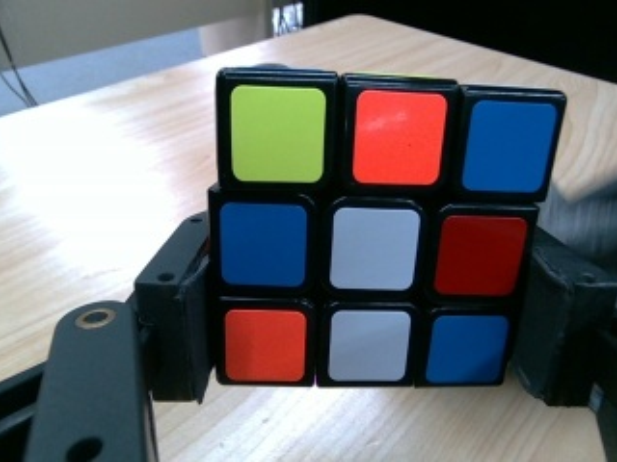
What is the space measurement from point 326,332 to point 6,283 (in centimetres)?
22.2

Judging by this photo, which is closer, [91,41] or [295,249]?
[295,249]

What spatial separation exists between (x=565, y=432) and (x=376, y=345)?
0.139 metres

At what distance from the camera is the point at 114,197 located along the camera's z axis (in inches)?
11.37

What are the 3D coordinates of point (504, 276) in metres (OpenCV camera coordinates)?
(0.040, 0.009, 0.085)

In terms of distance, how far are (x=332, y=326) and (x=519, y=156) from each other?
50mm

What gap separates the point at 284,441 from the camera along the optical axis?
6.66 inches

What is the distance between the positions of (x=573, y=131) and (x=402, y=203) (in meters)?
0.366

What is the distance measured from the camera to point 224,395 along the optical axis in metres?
0.184

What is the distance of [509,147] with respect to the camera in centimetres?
7.9

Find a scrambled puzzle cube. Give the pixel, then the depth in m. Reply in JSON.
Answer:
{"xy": [375, 235], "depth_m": 0.082}

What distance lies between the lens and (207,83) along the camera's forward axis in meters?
0.432

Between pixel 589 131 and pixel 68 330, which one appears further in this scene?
pixel 589 131

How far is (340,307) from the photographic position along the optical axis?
0.284 feet

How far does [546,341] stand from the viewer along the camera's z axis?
0.077m

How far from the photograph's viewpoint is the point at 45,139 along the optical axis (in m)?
0.347

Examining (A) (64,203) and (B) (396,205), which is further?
(A) (64,203)

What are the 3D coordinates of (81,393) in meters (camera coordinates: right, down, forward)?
(-0.030, 0.022, 0.055)
